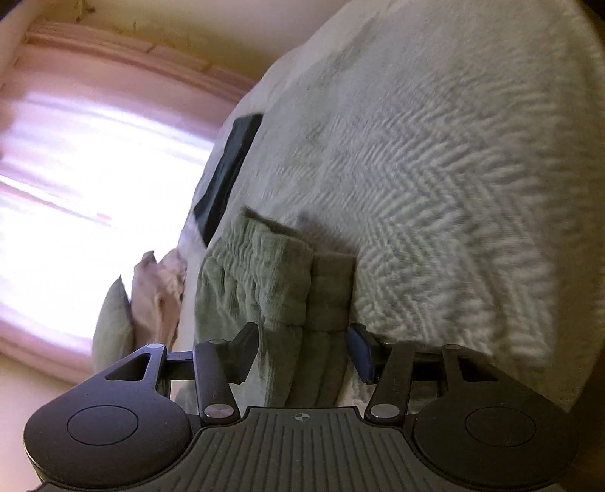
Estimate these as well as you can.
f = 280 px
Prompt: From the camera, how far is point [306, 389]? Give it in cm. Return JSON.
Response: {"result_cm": 13.6}

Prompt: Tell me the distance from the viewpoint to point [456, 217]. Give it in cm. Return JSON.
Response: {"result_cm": 9.7}

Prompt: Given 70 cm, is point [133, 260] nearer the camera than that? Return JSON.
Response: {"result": false}

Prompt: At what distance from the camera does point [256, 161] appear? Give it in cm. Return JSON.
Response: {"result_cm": 43.3}

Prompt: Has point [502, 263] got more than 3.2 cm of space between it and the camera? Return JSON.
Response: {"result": true}

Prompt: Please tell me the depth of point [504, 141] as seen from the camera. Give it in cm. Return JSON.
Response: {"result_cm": 8.0}

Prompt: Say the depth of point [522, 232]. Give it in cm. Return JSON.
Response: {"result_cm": 7.3}

